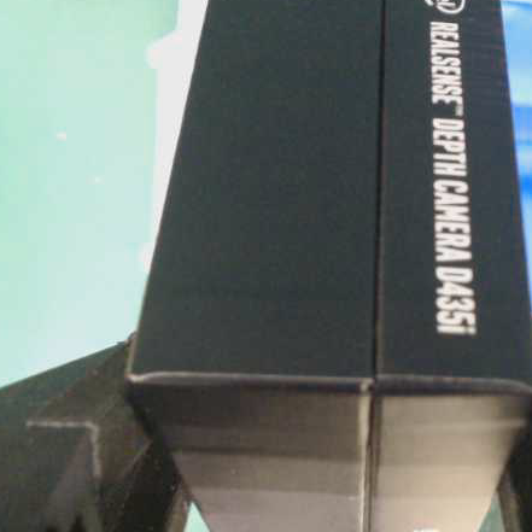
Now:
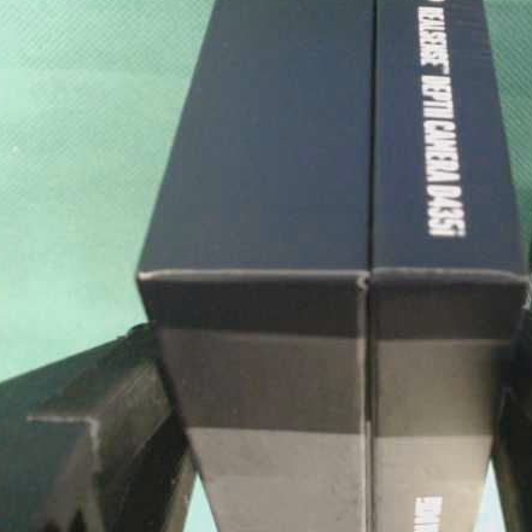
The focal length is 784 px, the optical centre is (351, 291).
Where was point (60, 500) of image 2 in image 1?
on the gripper
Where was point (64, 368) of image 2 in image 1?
on the gripper
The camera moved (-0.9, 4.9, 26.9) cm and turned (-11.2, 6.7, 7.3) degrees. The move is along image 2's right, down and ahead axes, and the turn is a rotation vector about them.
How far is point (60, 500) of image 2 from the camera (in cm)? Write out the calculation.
In image 1: it moves with the camera, so can't triangulate
Depth by eye ≈ 8.4 cm
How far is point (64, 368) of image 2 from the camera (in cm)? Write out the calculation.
In image 1: it moves with the camera, so can't triangulate
Depth by eye ≈ 11.1 cm
